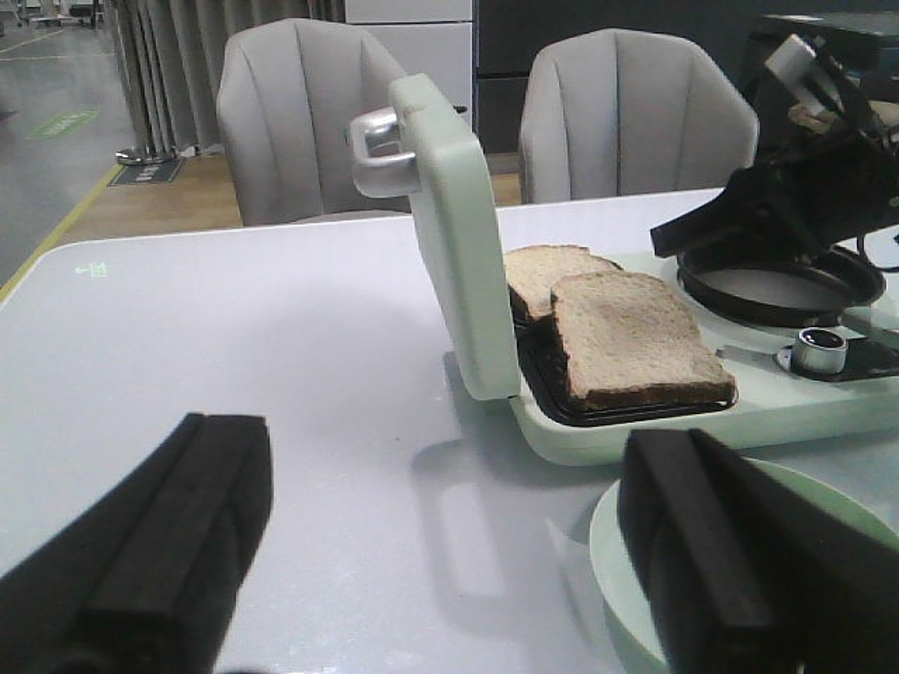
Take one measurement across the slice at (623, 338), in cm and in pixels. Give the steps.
Physical size ≈ 10.0 cm
Opposite edges: (560, 343), (700, 334)
Apparent size = √((700 − 560)² + (343 − 334)²) = 140 px
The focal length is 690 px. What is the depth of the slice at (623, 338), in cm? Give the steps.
Distance from the camera = focal length × physical size ÷ apparent size = 690 × 10.0 ÷ 140 = 49.3 cm
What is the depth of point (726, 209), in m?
0.435
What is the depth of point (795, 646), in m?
0.072
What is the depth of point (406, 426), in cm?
53.3
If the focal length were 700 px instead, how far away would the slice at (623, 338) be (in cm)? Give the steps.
Distance from the camera = focal length × physical size ÷ apparent size = 700 × 10.0 ÷ 140 = 50.0 cm
